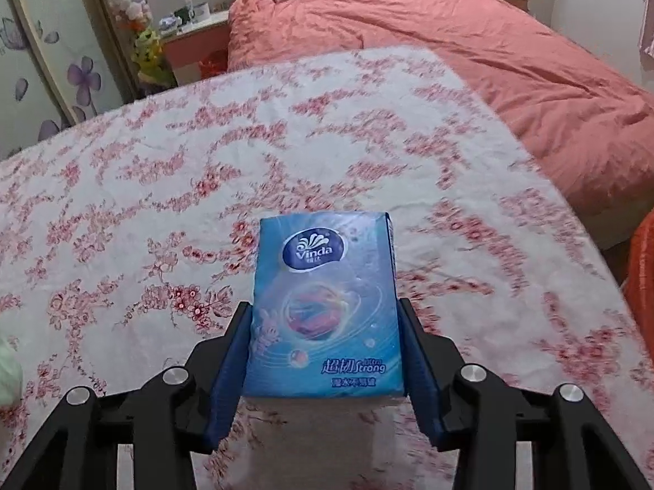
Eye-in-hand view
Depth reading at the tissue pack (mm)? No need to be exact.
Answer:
99 mm.
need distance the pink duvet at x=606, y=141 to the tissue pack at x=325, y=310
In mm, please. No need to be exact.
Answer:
832 mm.
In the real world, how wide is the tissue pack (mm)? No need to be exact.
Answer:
43 mm.
